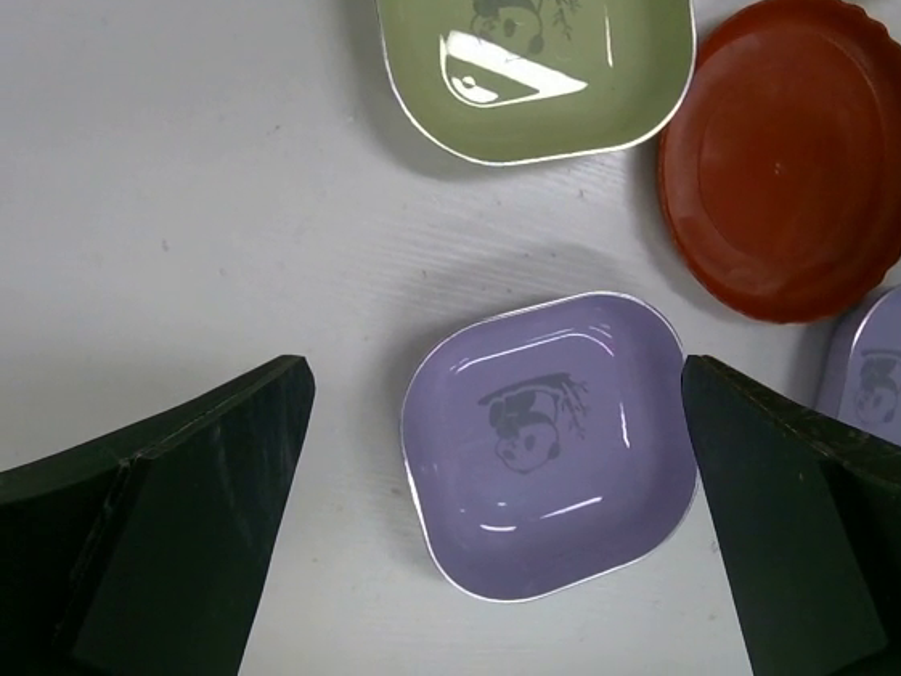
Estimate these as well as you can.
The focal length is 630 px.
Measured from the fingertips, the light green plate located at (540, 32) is 21.1 cm away.
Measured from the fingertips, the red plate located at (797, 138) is 27.7 cm away.
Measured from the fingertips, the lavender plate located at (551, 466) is 20.2 cm away.
